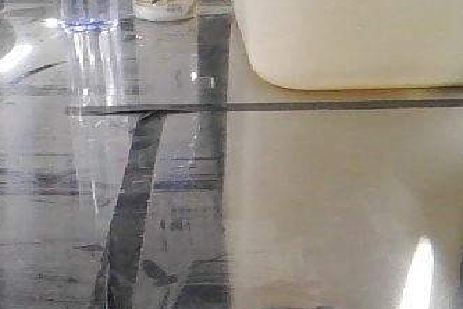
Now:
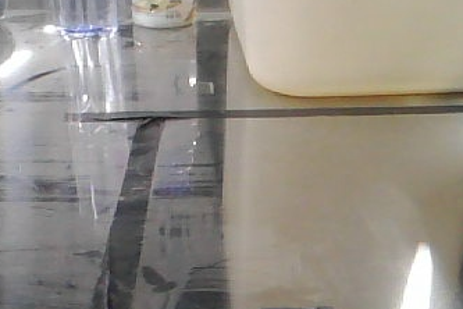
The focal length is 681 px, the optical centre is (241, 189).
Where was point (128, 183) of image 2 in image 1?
[129, 176]
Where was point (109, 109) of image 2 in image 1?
[110, 102]
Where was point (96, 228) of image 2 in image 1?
[97, 222]
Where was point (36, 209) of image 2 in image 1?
[37, 202]
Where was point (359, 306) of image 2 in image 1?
[360, 300]
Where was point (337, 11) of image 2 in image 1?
[338, 4]
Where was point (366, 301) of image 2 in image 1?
[367, 295]
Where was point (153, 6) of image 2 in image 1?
out of view
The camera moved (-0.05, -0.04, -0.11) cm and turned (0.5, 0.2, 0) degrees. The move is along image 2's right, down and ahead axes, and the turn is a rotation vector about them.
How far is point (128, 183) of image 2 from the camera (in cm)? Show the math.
Same point in image 1: (129, 176)
Lens distortion: small
With the camera's turn undone = (129, 176) rotated by (-0.5, -0.2, 0) degrees = (127, 182)
Parallax in x = 127 - 128 = -1 px, too small to triangulate
Depth ~ 36.3 cm
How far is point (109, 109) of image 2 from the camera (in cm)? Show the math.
Same point in image 1: (110, 102)
Lens distortion: small
With the camera's turn undone = (110, 102) rotated by (-0.5, -0.2, 0) degrees = (108, 108)
Parallax in x = 108 - 109 = -1 px, too small to triangulate
Depth ~ 47.1 cm
